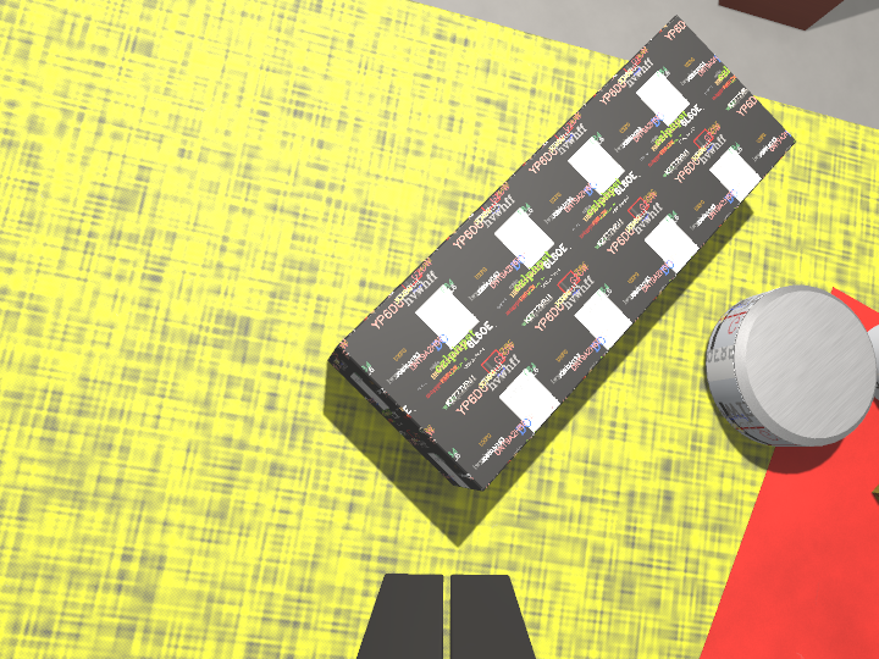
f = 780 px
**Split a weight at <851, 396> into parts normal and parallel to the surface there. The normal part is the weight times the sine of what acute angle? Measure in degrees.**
90 deg

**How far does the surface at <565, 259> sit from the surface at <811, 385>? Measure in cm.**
15.4 cm

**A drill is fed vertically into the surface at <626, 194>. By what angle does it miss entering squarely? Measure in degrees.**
0 deg

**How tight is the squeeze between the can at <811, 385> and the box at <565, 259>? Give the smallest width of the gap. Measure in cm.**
4.7 cm

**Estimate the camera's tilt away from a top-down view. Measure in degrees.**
15 deg

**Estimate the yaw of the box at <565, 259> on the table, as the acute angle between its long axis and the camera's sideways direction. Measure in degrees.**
46 deg

